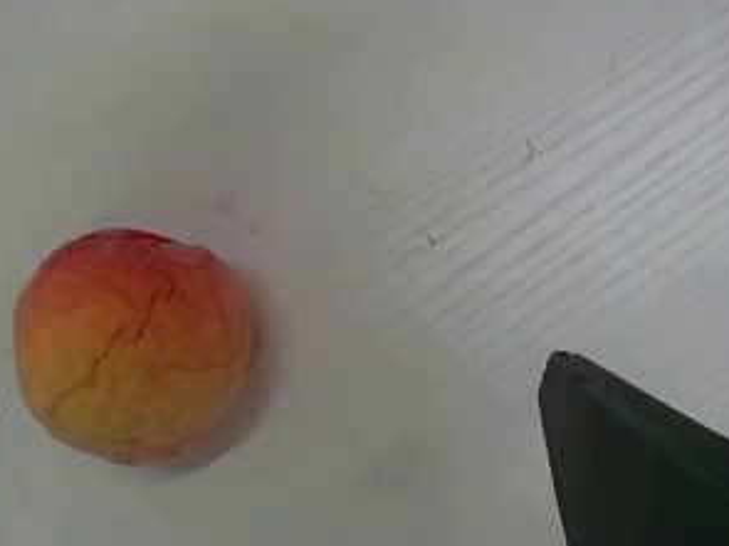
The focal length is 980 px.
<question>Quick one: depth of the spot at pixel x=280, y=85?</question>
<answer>roughly 0.300 meters</answer>
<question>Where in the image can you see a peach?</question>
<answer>x=134, y=347</answer>
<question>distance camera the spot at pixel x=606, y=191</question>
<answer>roughly 0.269 meters</answer>
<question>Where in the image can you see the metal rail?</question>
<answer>I don't see any metal rail in this image.</answer>
